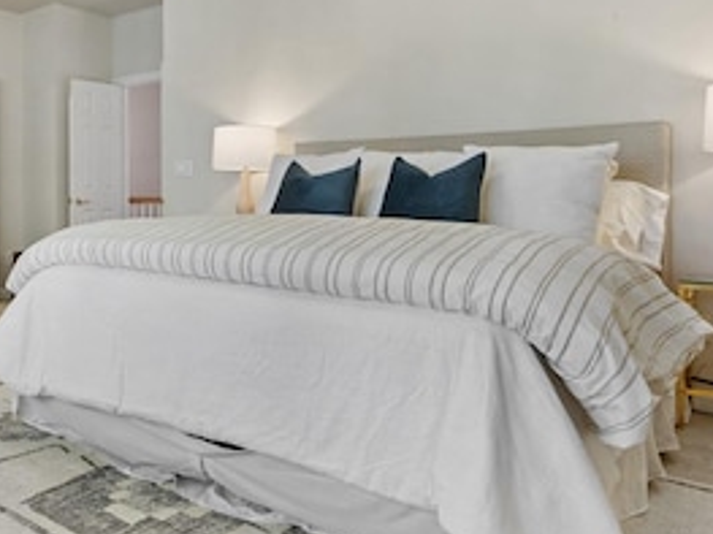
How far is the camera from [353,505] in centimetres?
189

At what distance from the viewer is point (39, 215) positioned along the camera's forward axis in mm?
5882

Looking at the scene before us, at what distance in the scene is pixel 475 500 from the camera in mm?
1610

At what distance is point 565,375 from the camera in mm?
1695

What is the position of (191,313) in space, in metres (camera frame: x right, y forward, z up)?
(-0.50, 2.08, -0.14)

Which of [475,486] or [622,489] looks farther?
[622,489]

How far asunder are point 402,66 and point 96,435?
2781 mm

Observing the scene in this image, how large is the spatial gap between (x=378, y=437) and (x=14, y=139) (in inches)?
211

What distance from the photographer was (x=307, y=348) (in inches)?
74.9

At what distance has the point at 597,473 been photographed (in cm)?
175

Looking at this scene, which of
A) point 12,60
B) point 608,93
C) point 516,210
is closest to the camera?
point 516,210

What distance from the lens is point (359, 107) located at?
4.34 metres

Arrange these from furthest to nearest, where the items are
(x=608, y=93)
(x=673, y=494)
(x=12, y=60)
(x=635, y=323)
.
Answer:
(x=12, y=60), (x=608, y=93), (x=673, y=494), (x=635, y=323)

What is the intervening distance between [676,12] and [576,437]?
8.58 ft

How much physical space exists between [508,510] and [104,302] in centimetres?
134

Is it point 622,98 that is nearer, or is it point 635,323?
point 635,323

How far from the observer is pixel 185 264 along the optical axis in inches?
84.3

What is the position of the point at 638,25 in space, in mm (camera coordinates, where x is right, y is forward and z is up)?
(1265, 3617, 1154)

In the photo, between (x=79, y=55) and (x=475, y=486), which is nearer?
(x=475, y=486)

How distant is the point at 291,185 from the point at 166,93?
2.18 metres

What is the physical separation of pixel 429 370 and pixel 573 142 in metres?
2.31

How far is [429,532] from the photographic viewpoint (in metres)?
1.79

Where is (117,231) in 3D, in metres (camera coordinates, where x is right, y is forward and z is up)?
(-0.85, 2.38, 0.12)
